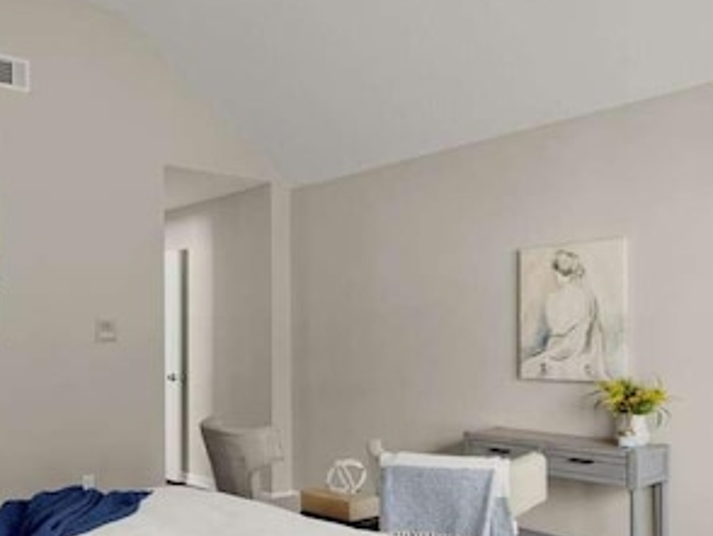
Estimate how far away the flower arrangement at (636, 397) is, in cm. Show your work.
Opposite edges: (595, 397), (669, 397)
Physical size ≈ 34.0 cm
Size in the image = 669 − 595 = 74 px
Focal length ≈ 770 px
Distance from the camera = focal length × physical size / size in the image = 770 × 34.0 / 74 = 353.8 cm
